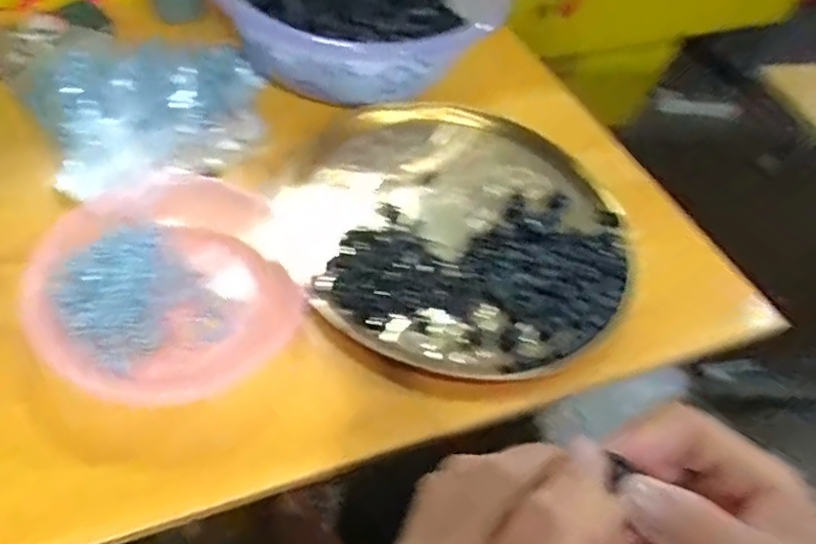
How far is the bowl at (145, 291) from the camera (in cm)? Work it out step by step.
Edge pixels: (20, 300), (304, 300)
Physical size ≈ 21.3 cm
Apparent size = 304 - 20 = 284 px
Focal length ≈ 600 px
Depth = focal length · physical size / apparent size = 600 · 21.3 / 284 = 45.0 cm
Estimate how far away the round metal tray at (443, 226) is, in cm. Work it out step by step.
Edge pixels: (259, 241), (627, 243)
Physical size ≈ 31.2 cm
Apparent size = √((627 - 259)² + (243 - 241)²) = 368 px
Depth = focal length · physical size / apparent size = 600 · 31.2 / 368 = 50.9 cm
